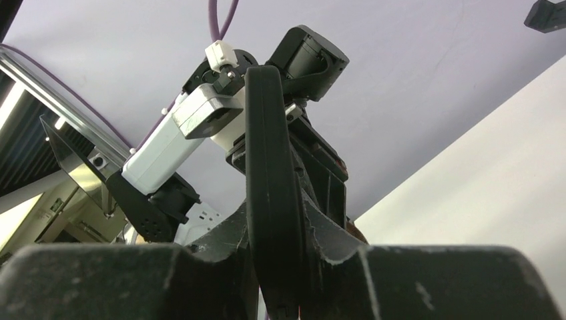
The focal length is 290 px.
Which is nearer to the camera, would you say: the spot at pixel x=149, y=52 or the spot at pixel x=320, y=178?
The spot at pixel x=320, y=178
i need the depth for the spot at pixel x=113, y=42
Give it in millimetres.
667 mm
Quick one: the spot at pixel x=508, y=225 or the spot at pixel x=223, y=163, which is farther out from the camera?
The spot at pixel x=223, y=163
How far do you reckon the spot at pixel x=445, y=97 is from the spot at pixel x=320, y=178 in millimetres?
549 mm
